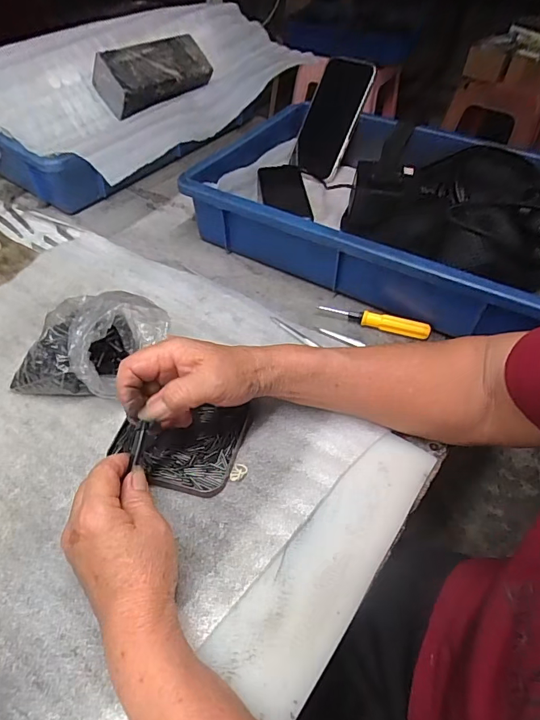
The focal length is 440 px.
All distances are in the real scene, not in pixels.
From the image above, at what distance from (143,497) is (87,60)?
2.048 feet

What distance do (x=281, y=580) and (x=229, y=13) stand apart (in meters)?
0.85

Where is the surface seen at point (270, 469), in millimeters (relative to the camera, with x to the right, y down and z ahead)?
(-1, 91, 348)

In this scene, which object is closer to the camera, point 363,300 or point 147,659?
point 147,659

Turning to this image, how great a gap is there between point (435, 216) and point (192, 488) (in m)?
0.40

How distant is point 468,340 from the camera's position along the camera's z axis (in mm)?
359

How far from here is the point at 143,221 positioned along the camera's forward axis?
0.61m

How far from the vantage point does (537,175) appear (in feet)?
1.82

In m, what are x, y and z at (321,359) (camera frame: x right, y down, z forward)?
(0.039, 0.003, 0.346)

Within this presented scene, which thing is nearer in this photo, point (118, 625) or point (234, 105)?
point (118, 625)

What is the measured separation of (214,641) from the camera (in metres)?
0.25

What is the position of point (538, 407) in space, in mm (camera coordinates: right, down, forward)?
(181, 35, 307)

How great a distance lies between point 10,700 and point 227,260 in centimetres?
47.3

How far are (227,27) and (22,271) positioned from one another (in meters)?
0.53

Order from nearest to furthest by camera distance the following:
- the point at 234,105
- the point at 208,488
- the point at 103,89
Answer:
the point at 208,488 < the point at 103,89 < the point at 234,105

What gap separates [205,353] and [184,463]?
9.9cm

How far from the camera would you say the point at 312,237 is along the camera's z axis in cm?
46.8

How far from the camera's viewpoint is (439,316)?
0.46m

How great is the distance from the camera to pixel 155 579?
0.765ft

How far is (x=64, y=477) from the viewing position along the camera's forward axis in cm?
33.6

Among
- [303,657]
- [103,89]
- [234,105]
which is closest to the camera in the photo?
[303,657]

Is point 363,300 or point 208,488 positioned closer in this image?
point 208,488

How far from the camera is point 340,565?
0.29 meters
